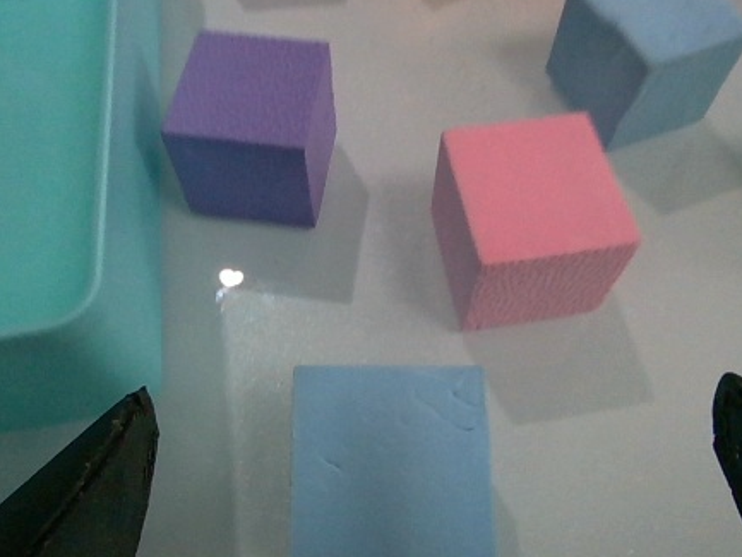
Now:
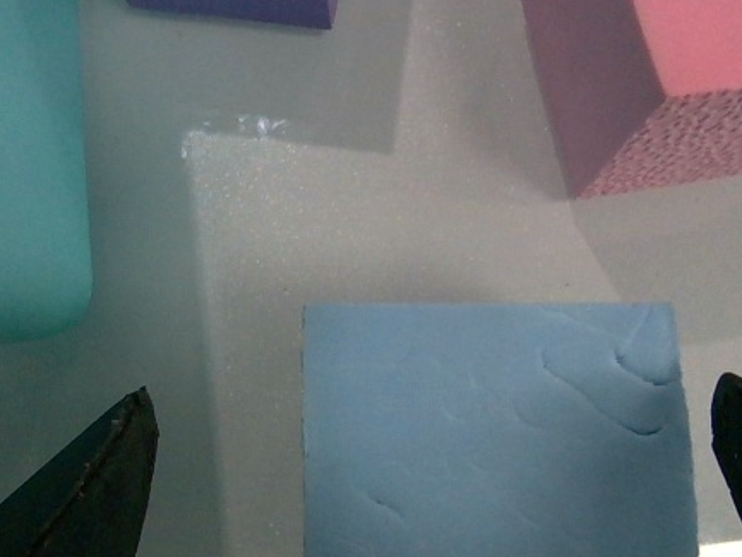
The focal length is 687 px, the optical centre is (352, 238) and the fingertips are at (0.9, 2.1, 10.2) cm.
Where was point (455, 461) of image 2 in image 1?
[368, 443]
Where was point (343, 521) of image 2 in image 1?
[311, 472]
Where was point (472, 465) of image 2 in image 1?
[377, 445]
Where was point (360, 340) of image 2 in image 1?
[323, 383]
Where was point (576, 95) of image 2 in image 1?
[455, 266]
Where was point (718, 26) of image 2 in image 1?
[509, 229]
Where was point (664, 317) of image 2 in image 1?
[477, 373]
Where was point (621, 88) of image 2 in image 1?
[467, 261]
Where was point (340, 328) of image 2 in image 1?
[313, 377]
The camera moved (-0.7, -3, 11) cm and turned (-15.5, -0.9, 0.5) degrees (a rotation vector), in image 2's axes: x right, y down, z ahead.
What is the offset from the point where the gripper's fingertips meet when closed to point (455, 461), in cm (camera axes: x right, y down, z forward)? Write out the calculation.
In image 1: (368, 443)
Lens distortion: small
Corrected for the turn = (368, 443) rotated by (15.5, 0.9, -0.5) degrees = (379, 251)
Disparity in y = 251 - 461 = -210 px
Pixels from centre = 251 - 238 = 13 px
Depth = (focal length * move down - pixels from centre * move ahead) / disparity = (687 * (-3) - 13 * 11) / (-210) = (-2061 - 143) / (-210) = -2204 / (-210) = 10.5 cm
Right of the camera = (x - centre x) * depth / focal length = (455 - 352) * 10.5 / 687 = 1.6 cm
Down from the camera = (y - centre y) * depth / focal length = (461 - 238) * 10.5 / 687 = 3.4 cm
From the fingertips = (right, down, depth) - fingertips = (1.6, 3.4, 10.5) - (0.9, 2.1, 10.2) = (0.7, 1.3, 0.3) cm
Between the fingers? maybe
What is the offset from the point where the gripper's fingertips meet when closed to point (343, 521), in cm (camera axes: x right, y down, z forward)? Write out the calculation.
In image 1: (311, 472)
Lens distortion: small
Corrected for the turn = (311, 472) rotated by (15.5, 0.9, -0.5) degrees = (325, 278)
Disparity in y = 278 - 521 = -243 px
Pixels from centre = 278 - 238 = 40 px
Depth = (focal length * move down - pixels from centre * move ahead) / disparity = (687 * (-3) - 40 * 11) / (-243) = (-2061 - 440) / (-243) = -2501 / (-243) = 10.3 cm
Right of the camera = (x - centre x) * depth / focal length = (343 - 352) * 10.3 / 687 = -0.1 cm
Down from the camera = (y - centre y) * depth / focal length = (521 - 238) * 10.3 / 687 = 4.2 cm
From the fingertips = (right, down, depth) - fingertips = (-0.1, 4.2, 10.3) - (0.9, 2.1, 10.2) = (-1.0, 2.1, 0.1) cm
Between the fingers? no
